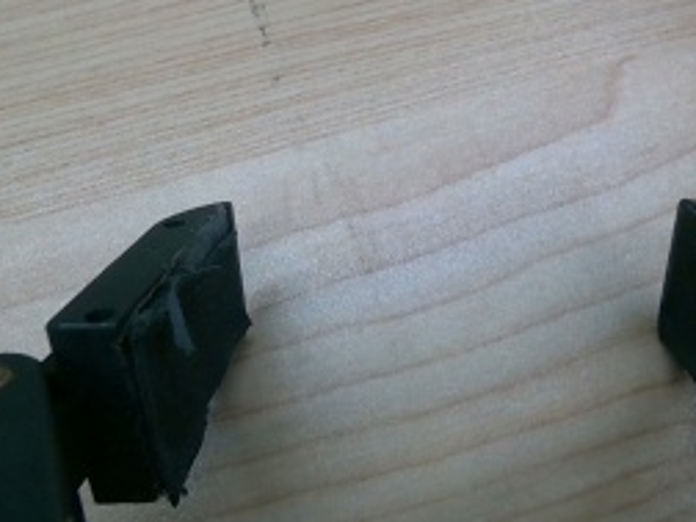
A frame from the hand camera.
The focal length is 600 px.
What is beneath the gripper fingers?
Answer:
A light wooden surface is beneath the gripper fingers.
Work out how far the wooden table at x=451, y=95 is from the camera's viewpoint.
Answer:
0.124 m.
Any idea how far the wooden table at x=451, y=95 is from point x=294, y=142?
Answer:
0.034 m.
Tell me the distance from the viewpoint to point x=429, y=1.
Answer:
0.136 m.
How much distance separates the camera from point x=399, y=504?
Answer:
0.092 m.
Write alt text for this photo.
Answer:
Open black gripper fingers above a bare, light-coloured wood-grain surface.
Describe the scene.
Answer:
Two black gripper fingers, one at the left and one at the right edge, are open over a pale wooden surface. The wood has wavy grain lines, with a few small dark marks near the top. Nothing is held between the fingers.
